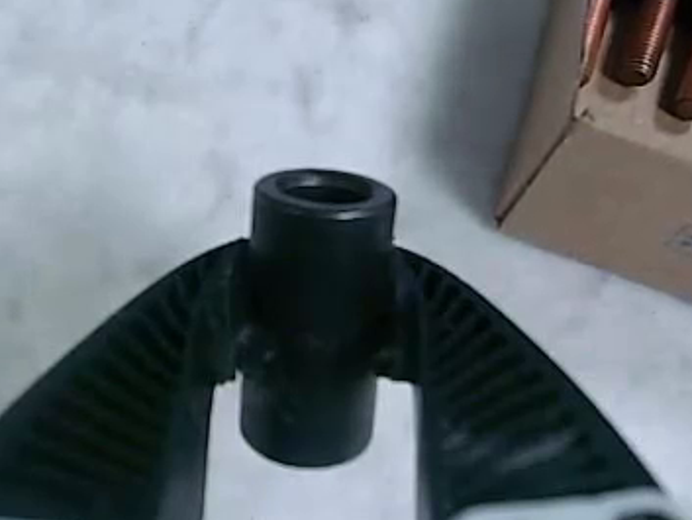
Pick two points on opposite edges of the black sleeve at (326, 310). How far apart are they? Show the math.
Actual size ≈ 4.4 cm
Endpoints: (326, 169), (326, 466)
Size in pixels = 466 - 169 = 297 px
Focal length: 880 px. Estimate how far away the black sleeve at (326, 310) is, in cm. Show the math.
Depth = focal length * actual size / size in pixels = 880 * 4.4 / 297 = 13.0 cm
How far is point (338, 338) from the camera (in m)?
0.124
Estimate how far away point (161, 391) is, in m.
0.099
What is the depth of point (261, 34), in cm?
23.3
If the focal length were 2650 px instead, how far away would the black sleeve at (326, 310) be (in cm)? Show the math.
Depth = focal length * actual size / size in pixels = 2650 * 4.4 / 297 = 39.3 cm
